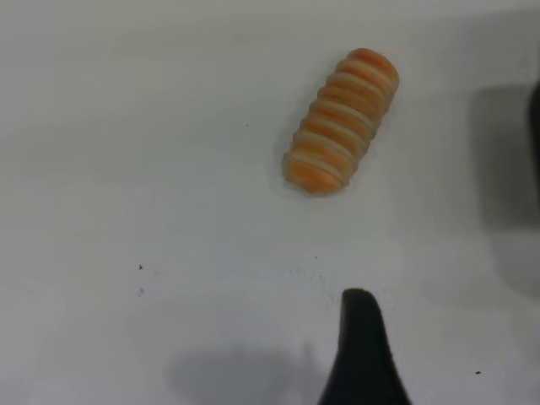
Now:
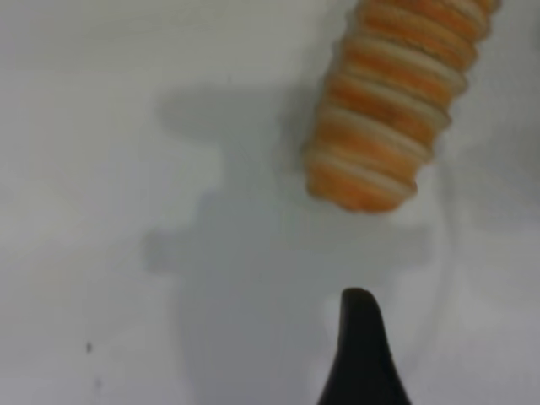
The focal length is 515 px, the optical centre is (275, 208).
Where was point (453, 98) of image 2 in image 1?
[368, 134]
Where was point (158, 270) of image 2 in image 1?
[189, 226]
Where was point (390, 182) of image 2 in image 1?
[331, 170]
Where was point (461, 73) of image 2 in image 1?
[372, 122]
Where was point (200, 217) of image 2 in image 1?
[219, 197]
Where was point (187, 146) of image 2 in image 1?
[218, 158]
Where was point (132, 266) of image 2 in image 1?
[173, 222]
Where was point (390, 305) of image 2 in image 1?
[333, 261]
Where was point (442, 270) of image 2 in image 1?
[367, 242]
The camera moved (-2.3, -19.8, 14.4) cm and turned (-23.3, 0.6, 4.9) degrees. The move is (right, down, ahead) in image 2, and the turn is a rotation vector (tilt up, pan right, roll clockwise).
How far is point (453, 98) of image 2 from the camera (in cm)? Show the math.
In image 1: (368, 134)
Lens distortion: small
With the camera's turn undone = (368, 134) rotated by (23.3, -0.6, -4.9) degrees = (359, -116)
Parallax in y = -116 - 98 = -214 px
Pixels from centre = -116 - 208 = -324 px
Depth = (focal length * move down - pixels from centre * move ahead) / parallax = (515 * (-19.8) - (-324) * 14.4) / (-214) = (-10197 - (-4665.6)) / (-214) = -5531.4 / (-214) = 25.8 cm
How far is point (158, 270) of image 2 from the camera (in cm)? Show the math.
In image 1: (189, 226)
Lens distortion: small
With the camera's turn undone = (189, 226) rotated by (23.3, -0.6, -4.9) degrees = (170, 16)
Parallax in y = 16 - 270 = -254 px
Pixels from centre = 16 - 208 = -192 px
Depth = (focal length * move down - pixels from centre * move ahead) / parallax = (515 * (-19.8) - (-192) * 14.4) / (-254) = (-10197 - (-2764.8)) / (-254) = -7432.2 / (-254) = 29.3 cm
